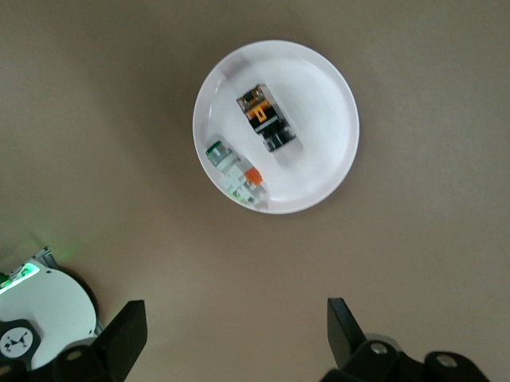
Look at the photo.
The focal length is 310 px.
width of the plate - 0.182 meters
